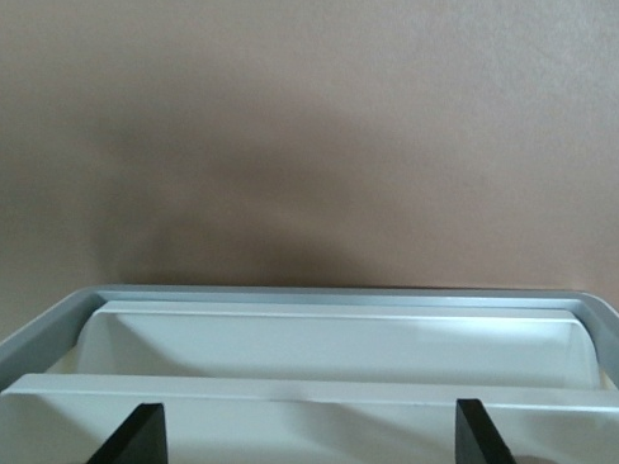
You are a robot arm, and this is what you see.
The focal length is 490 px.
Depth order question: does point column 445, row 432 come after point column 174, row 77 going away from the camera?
no
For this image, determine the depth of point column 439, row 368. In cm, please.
roughly 25.0 cm
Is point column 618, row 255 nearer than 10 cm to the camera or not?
no
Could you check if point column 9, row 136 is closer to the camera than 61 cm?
yes
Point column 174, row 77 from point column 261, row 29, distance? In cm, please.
roughly 5.1 cm
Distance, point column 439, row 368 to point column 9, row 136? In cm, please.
roughly 25.9 cm
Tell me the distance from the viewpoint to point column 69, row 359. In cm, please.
roughly 24.5 cm
